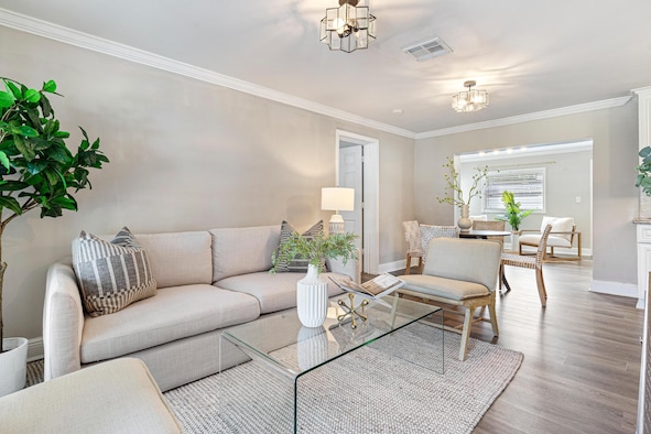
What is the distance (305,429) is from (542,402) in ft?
4.42

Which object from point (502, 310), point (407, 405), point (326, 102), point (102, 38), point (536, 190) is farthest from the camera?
point (536, 190)

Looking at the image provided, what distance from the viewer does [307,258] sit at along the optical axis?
6.58ft

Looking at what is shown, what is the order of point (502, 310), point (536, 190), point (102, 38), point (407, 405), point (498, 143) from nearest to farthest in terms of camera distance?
point (407, 405), point (102, 38), point (502, 310), point (498, 143), point (536, 190)

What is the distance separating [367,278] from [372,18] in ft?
11.8

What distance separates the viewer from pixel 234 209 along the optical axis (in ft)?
11.5

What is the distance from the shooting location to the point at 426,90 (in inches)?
148

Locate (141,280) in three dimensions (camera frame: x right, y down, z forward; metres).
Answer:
(-1.21, 0.42, 2.16)

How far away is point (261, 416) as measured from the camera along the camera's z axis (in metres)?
1.81

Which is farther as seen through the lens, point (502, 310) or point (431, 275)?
point (502, 310)

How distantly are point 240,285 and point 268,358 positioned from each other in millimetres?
1224

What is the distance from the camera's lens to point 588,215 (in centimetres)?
725

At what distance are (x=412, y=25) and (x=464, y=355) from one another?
2427mm

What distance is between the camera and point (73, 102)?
253 centimetres

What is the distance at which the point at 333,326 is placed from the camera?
1.90m

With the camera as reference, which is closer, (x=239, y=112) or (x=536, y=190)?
(x=239, y=112)

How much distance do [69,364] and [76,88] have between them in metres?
2.08

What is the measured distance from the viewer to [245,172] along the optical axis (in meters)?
3.59

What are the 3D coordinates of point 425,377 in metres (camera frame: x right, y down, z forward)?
(0.65, 1.04, 2.16)

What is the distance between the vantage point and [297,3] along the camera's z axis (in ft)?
7.04

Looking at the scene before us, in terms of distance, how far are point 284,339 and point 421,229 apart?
9.49ft

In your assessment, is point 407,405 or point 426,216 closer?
point 407,405

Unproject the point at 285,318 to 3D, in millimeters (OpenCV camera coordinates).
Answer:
(-245, 628, 2035)
